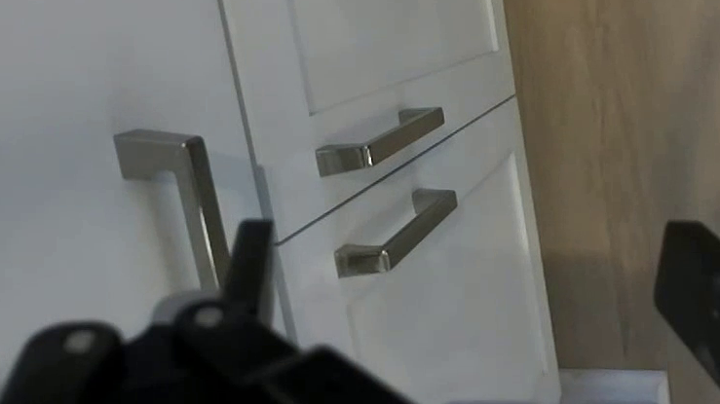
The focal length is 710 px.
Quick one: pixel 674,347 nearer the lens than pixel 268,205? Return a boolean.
false
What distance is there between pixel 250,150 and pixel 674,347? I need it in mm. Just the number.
808
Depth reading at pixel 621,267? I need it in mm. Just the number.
983
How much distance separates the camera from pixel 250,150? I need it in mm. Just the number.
353
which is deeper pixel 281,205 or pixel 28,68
pixel 281,205
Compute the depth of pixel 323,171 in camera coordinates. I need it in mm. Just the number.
413
